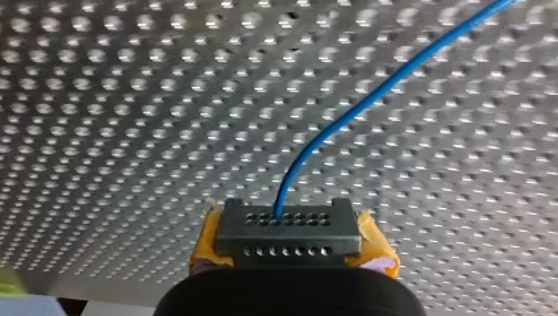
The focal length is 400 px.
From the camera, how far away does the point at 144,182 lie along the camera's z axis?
322mm

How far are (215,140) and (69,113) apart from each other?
10.4cm

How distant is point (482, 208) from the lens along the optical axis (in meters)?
0.285

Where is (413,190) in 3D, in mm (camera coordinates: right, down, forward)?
(94, 15, 282)

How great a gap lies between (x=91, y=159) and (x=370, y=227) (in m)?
0.258

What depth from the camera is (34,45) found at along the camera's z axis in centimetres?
24.4

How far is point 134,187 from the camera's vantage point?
0.332 m

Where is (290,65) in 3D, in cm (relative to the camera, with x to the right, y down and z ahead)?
(0.5, -6.0, 22.7)

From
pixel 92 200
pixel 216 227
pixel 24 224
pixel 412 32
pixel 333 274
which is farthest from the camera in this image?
pixel 24 224

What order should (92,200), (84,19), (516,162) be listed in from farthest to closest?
(92,200), (516,162), (84,19)

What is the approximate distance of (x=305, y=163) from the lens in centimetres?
28.0

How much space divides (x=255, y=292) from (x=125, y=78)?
21.3cm

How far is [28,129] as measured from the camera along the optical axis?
0.297 meters

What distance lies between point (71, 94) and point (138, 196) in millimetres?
102

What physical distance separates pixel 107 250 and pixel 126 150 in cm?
16.0

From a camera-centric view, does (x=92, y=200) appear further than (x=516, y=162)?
Yes

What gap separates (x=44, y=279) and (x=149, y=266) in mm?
164

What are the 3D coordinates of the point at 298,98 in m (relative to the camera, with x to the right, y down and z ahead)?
(0.011, -0.044, 0.242)

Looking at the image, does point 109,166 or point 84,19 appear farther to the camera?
point 109,166

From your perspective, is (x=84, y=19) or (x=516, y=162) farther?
(x=516, y=162)

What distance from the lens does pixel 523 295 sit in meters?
0.352

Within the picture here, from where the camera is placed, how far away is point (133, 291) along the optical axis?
467 millimetres

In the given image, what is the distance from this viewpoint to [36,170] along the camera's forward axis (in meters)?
0.330
